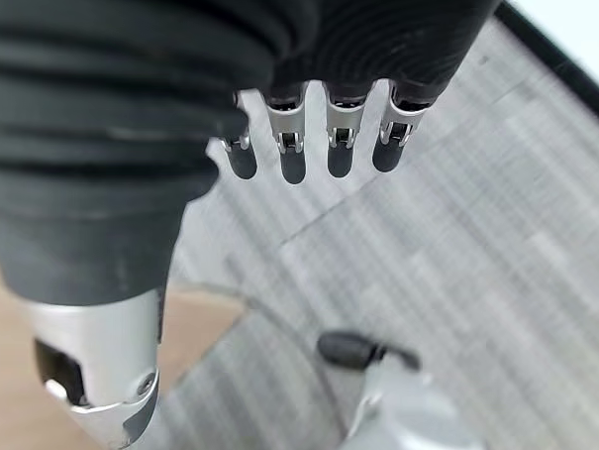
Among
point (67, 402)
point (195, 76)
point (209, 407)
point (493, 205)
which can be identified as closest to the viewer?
point (195, 76)

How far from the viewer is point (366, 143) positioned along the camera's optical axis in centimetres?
69.2

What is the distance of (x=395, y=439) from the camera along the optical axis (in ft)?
0.91

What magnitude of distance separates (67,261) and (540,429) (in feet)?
2.34

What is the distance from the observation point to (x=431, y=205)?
0.64 m

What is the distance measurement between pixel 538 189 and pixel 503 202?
70mm

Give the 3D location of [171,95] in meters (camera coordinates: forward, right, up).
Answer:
(0.063, -0.026, 0.026)

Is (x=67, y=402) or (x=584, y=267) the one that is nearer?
(x=67, y=402)

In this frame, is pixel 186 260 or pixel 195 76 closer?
pixel 195 76

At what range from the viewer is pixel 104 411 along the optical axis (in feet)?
0.37

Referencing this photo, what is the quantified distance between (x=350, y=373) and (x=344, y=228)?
27.3 cm

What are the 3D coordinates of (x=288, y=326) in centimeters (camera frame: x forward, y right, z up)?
(58.9, -2.2, -19.5)

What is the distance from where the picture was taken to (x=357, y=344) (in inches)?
21.50

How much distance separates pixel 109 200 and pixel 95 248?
0.02m

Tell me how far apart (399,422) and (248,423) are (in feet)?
1.17

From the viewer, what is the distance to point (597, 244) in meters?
0.60

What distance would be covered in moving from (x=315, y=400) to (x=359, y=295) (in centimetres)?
20.6

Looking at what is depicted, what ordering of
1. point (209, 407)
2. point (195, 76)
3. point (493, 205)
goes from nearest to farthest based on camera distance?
point (195, 76)
point (209, 407)
point (493, 205)

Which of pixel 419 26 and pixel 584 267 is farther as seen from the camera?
pixel 584 267

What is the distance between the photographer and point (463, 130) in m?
0.68

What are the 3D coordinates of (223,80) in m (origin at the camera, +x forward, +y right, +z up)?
(0.064, -0.015, 0.029)

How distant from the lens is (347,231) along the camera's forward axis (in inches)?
25.09

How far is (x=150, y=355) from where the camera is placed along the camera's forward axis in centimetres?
11.5
